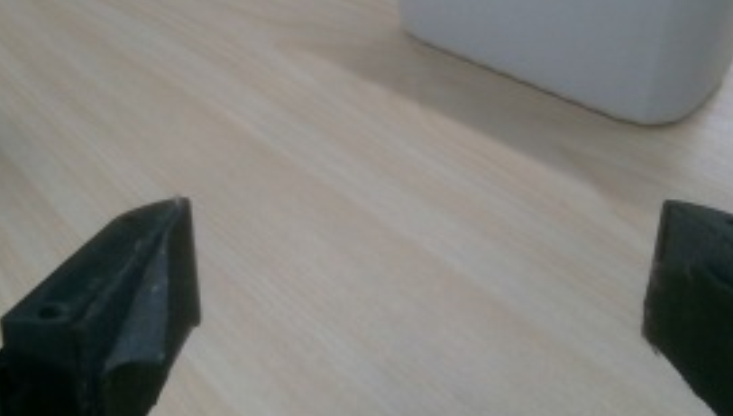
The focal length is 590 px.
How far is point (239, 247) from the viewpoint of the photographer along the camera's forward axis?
0.219 m

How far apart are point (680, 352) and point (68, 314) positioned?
8.5 centimetres

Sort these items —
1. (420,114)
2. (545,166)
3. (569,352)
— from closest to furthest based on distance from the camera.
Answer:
(569,352) < (545,166) < (420,114)

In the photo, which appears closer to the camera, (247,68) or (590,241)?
(590,241)

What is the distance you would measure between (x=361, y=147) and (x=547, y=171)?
7.5 cm

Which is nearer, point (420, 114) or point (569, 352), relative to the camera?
point (569, 352)

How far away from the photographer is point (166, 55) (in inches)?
12.32

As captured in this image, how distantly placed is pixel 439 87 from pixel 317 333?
12.7cm

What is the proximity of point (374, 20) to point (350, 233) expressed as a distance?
0.141 m

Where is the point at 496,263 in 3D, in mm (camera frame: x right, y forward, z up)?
(44, 198, -18)

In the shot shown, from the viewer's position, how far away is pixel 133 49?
320 mm

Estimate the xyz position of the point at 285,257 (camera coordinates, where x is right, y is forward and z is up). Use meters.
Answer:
(-0.029, 0.213, -0.018)

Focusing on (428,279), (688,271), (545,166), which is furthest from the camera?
(545,166)

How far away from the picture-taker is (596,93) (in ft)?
0.742

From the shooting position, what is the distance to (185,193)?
0.242 m

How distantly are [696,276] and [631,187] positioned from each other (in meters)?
0.135

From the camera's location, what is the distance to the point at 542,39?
0.744 feet

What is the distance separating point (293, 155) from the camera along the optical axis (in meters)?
0.247

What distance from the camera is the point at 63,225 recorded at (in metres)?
0.241

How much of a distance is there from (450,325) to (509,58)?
0.122 m

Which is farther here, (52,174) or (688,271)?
(52,174)

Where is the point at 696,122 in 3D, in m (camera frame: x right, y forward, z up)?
(0.128, 0.226, 0.033)

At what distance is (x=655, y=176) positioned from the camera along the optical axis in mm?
212
